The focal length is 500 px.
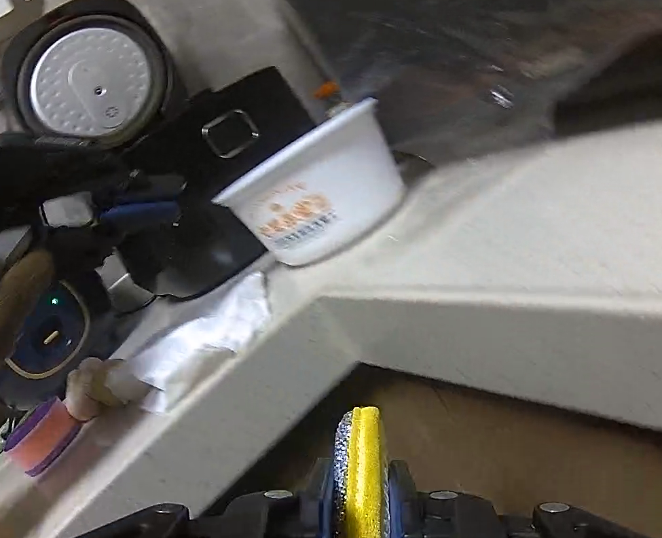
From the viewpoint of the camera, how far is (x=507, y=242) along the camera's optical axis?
21.9 cm

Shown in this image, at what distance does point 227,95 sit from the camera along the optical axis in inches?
19.29

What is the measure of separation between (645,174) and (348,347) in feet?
0.643

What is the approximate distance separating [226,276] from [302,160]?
0.709ft

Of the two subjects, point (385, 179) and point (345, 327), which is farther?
point (385, 179)

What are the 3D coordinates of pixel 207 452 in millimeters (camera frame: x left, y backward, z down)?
(70, -262, 100)

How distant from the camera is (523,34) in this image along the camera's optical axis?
0.271 m

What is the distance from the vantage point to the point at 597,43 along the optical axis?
9.27 inches

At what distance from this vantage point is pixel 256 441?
0.277 metres

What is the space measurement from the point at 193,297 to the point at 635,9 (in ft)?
1.586

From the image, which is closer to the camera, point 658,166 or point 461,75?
point 658,166

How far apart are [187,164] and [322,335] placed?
26.2cm

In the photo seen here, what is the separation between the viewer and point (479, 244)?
0.237m

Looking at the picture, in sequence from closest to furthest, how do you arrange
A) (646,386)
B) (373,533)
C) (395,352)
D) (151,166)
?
(373,533) < (646,386) < (395,352) < (151,166)

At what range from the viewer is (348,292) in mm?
277

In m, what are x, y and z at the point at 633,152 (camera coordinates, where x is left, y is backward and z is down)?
(-0.158, -0.230, -0.068)

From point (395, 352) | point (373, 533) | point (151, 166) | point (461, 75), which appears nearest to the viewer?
point (373, 533)

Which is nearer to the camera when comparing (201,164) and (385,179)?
(385,179)

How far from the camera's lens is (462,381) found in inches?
9.34

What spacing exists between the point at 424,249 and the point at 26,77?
0.693 m

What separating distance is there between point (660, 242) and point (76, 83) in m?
0.784

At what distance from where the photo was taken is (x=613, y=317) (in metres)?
0.142

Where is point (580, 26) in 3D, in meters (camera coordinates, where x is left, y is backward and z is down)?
(-0.135, -0.236, -0.142)
